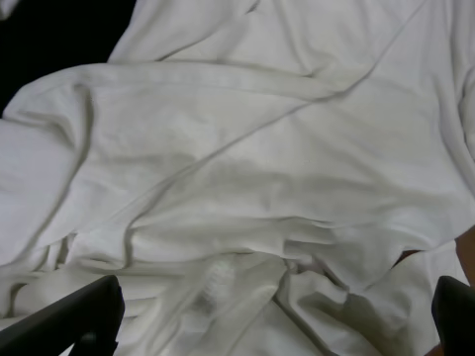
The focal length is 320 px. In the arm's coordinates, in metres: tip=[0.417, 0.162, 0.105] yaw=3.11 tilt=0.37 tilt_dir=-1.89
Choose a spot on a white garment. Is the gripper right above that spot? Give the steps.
White garment: at (294, 144)
Where the gripper would land: (261, 219)
Error right in the image ~ 0.022 m
Error up in the image ~ 0.044 m
Image right, in the arm's axes = (cos(yaw), sin(yaw)) = (cos(3.11), sin(3.11)) = (-1.000, 0.032)
Image up, in the arm's axes = (-sin(yaw), cos(yaw)) = (-0.032, -1.000)
Move = error right * image right + error up * image up = 0.022 * (-1.000, 0.032) + 0.044 * (-0.032, -1.000) = (-0.023, -0.043) m
Goal = tip + move = (0.417, 0.162) + (-0.023, -0.043) = (0.394, 0.119) m
Length of the move = sqrt((-0.023)**2 + (-0.043)**2) = 0.049 m
Lined up (within 0.02 m)? 0.049 >= 0.02, so no
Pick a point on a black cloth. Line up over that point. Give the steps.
Black cloth: at (58, 35)
Where the gripper would land: (261, 219)
Error right in the image ~ -0.107 m
Error up in the image ~ 0.101 m
Image right, in the arm's axes = (cos(yaw), sin(yaw)) = (cos(3.11), sin(3.11)) = (-1.000, 0.032)
Image up, in the arm's axes = (-sin(yaw), cos(yaw)) = (-0.032, -1.000)
Move = error right * image right + error up * image up = -0.107 * (-1.000, 0.032) + 0.101 * (-0.032, -1.000) = (0.104, -0.104) m
Goal = tip + move = (0.417, 0.162) + (0.104, -0.104) = (0.521, 0.058) m
Length of the move = sqrt(0.104**2 + (-0.104)**2) = 0.147 m
Lined up already (within 0.02 m)? 0.147 >= 0.02, so no
